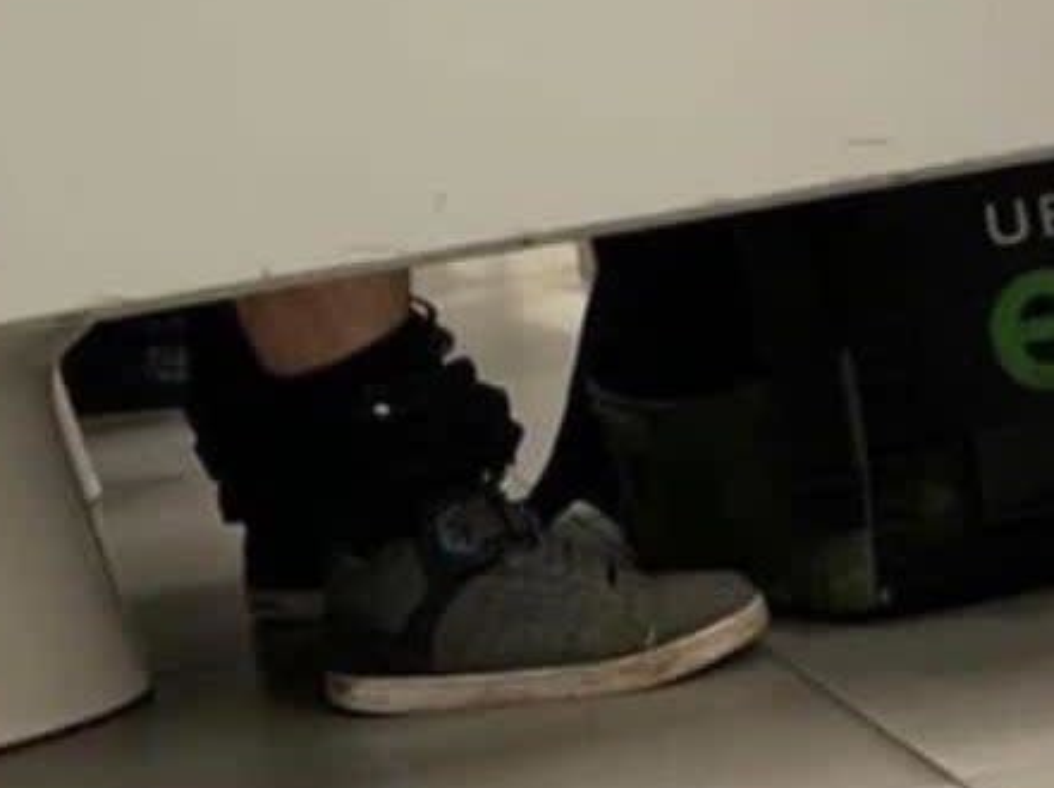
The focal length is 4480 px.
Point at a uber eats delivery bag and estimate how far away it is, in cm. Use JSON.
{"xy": [973, 376], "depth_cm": 294.5}
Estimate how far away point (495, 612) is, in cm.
291.2
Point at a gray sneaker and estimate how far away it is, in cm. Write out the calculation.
Position in the image: (519, 619)
Opposite edges: (328, 624), (763, 610)
Apparent span = sqrt((763 - 328)^2 + (624 - 610)^2) = 435 px
True span ≈ 28.3 cm
Distance from the camera = focal length * true span / apparent span = 4480 * 28.3 / 435 = 291.5 cm
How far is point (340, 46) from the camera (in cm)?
252.8
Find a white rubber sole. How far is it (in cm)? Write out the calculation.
Position in the image: (548, 676)
Opposite edges: (333, 705), (754, 643)
Apparent span = sqrt((754 - 333)^2 + (705 - 643)^2) = 426 px
True span ≈ 27.5 cm
Distance from the camera = focal length * true span / apparent span = 4480 * 27.5 / 426 = 289.2 cm
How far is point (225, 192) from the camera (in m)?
2.523
